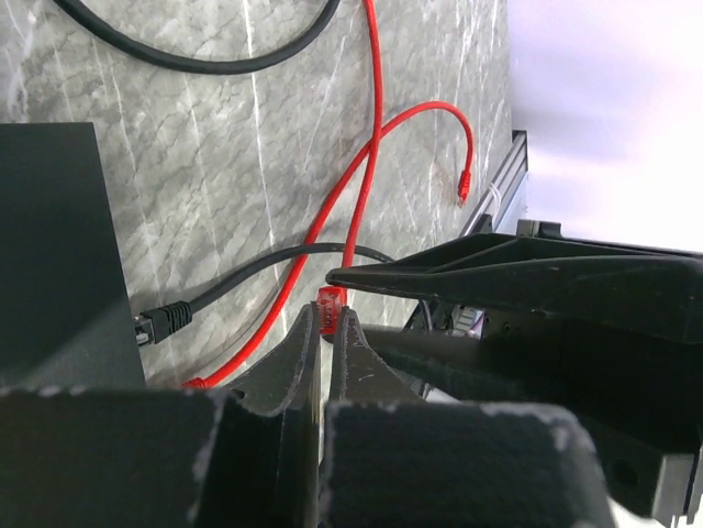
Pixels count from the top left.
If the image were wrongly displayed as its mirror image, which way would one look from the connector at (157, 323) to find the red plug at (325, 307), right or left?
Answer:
Left
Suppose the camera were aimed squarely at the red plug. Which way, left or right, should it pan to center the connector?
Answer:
Left
